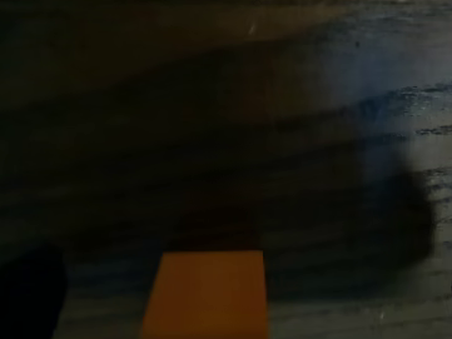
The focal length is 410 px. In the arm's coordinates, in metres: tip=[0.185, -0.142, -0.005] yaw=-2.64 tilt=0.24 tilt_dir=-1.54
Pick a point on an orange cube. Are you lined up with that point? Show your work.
Orange cube: at (208, 299)
Going straight down, the gripper lands at: (255, 272)
Gap right in the picture ≈ -0.010 m
Gap up in the picture ≈ 0.000 m
Picture right, in the arm's axes = (cos(yaw), sin(yaw)) = (cos(-2.64), sin(-2.64)) = (-0.877, -0.481)
Picture up, in the arm's axes = (-sin(yaw), cos(yaw)) = (0.481, -0.877)
Move = gap right × picture right + gap up × picture up = -0.010 × (-0.877, -0.481) + 0.000 × (0.481, -0.877) = (0.009, 0.005) m
Goal = tip + move = (0.185, -0.142) + (0.009, 0.005) = (0.194, -0.137) m
Distance to move = √(0.009² + 0.005²) = 0.010 m
Lined up (within 0.02 m)? 0.010 < 0.02, so yes
